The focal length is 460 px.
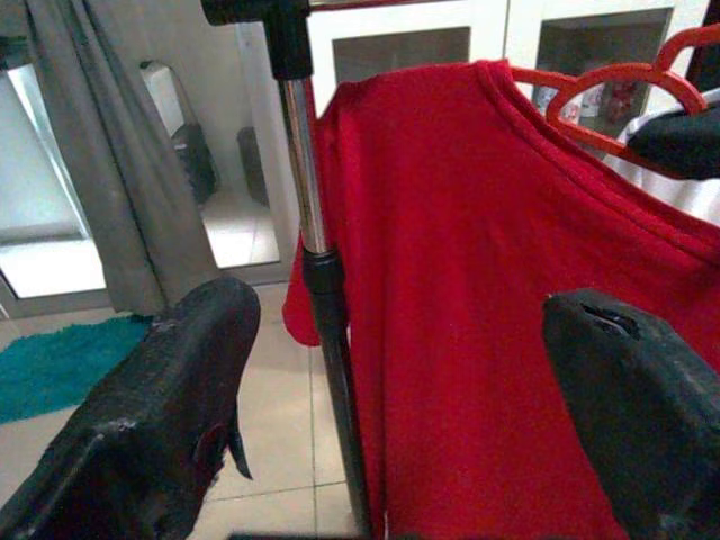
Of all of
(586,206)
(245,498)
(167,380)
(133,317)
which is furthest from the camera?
(133,317)

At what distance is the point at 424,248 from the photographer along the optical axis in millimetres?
328

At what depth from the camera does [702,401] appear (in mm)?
61

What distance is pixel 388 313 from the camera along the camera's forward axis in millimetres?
371

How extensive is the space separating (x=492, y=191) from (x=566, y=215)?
4.6 cm

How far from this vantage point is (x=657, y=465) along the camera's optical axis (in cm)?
6.5

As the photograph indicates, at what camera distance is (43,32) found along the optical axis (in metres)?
0.848

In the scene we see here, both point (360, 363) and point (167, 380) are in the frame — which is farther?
point (360, 363)

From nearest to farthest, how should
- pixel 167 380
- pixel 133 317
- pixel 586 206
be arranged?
1. pixel 167 380
2. pixel 586 206
3. pixel 133 317

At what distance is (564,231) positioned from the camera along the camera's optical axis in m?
0.265

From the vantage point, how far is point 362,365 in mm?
422

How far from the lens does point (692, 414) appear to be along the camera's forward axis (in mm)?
61

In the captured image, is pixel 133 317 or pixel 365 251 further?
pixel 133 317

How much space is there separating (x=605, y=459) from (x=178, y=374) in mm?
71

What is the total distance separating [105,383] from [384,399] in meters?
0.376

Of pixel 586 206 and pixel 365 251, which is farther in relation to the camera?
pixel 365 251

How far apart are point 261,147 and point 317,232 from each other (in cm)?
90.0

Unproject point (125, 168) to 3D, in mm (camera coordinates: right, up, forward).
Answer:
(-529, 227, 1005)

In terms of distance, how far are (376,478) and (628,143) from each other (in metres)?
0.442

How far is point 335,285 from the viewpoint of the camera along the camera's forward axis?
351 mm

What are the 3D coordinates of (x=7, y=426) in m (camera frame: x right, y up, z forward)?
(-0.814, -0.356, 1.035)

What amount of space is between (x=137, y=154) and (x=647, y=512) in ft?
3.631

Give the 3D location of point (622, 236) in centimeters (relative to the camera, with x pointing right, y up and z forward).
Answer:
(13.9, 1.8, 24.5)
